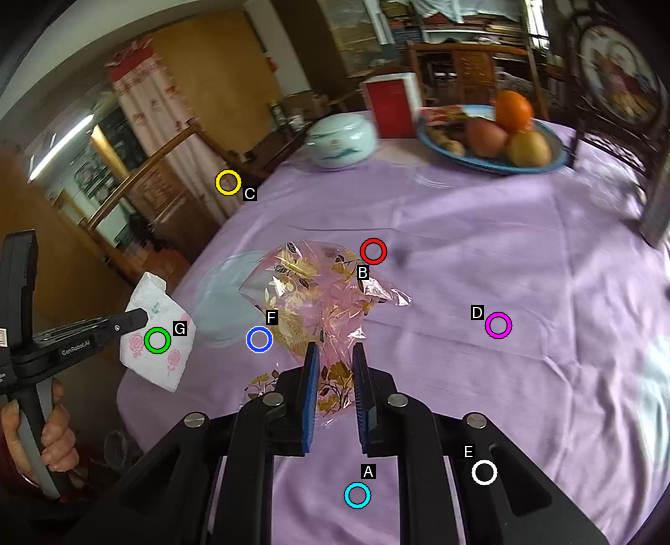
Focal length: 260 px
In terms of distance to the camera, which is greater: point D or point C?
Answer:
point C
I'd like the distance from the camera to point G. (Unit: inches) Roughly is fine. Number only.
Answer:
8
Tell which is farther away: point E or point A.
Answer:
point A
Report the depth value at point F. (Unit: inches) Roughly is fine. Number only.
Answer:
11
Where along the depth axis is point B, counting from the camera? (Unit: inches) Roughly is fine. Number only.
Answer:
12
